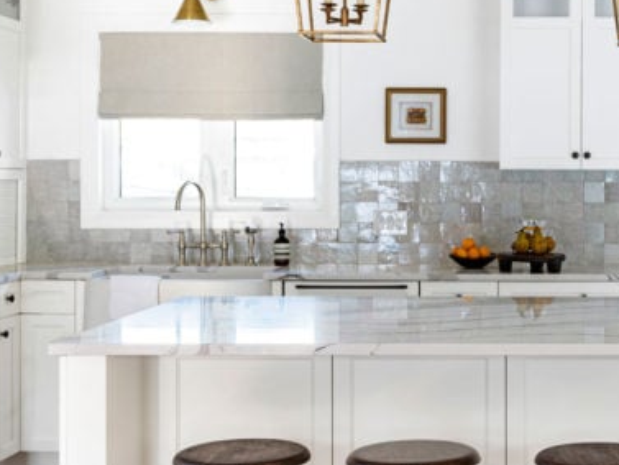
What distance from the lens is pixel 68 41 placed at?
22.4 feet

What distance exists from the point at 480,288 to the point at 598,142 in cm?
95

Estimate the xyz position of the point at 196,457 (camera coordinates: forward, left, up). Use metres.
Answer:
(3.32, 0.29, -0.58)

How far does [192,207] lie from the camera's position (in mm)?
6846

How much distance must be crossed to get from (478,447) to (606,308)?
2.29 feet

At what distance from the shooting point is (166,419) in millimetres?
3812

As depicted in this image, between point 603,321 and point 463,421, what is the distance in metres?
0.51

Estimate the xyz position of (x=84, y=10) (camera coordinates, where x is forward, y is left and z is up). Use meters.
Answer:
(6.79, 1.15, 1.15)

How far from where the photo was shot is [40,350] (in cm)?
617

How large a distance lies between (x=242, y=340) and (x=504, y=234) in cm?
352

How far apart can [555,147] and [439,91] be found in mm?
729

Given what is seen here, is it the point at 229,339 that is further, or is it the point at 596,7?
the point at 596,7

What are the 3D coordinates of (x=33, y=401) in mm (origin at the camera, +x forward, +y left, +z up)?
(6181, 1290, -800)

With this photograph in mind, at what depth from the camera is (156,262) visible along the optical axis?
6839 mm

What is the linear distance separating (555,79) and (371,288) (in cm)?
137

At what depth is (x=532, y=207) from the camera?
662 cm

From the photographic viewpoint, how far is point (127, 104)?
6.76 meters

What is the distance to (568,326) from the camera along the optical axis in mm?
3598

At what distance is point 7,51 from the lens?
6.51 meters

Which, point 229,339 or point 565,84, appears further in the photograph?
point 565,84
